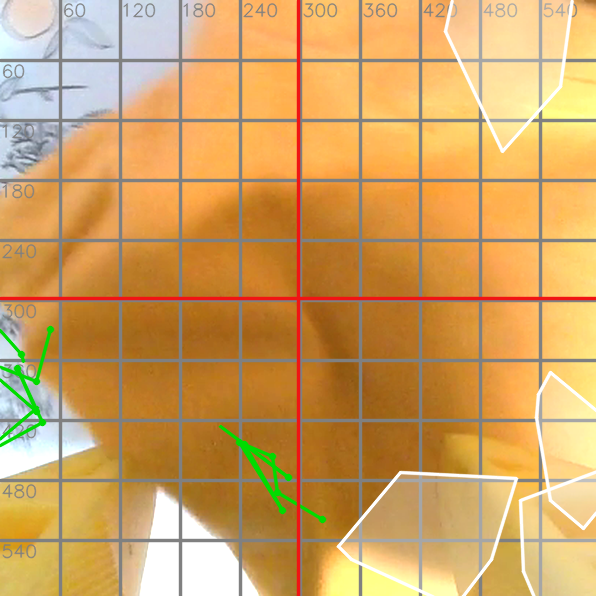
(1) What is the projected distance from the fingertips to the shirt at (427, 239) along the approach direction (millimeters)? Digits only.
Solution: 42
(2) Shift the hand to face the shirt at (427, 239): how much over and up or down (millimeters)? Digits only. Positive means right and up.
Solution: [29, 21]
